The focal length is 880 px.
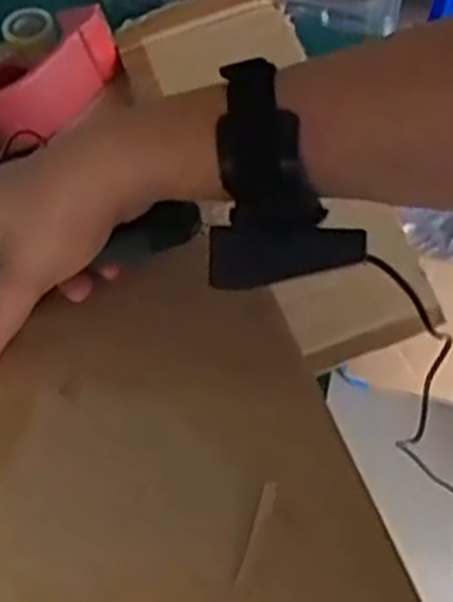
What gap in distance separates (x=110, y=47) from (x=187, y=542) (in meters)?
0.55

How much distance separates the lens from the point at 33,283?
0.42m

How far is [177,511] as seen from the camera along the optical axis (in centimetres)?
39.1

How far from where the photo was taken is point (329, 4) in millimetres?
836

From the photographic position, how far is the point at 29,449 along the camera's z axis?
0.40m

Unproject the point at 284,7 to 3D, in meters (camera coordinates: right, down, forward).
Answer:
(0.056, -0.283, 0.825)

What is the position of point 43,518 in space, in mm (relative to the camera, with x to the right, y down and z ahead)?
(-76, 89, 385)

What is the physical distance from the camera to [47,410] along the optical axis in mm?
411

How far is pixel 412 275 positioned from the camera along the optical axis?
695 millimetres

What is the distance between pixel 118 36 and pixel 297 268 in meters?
0.50

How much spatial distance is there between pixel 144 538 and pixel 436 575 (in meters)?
0.91

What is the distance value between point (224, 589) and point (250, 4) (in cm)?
58.5

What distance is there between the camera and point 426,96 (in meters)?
0.34

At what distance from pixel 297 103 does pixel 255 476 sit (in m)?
0.16

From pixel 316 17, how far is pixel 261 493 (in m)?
0.56

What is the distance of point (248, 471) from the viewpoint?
40.0cm

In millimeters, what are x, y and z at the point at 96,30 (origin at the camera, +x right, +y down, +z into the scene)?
(-120, -249, 789)

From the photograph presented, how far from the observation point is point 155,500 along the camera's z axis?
392 millimetres
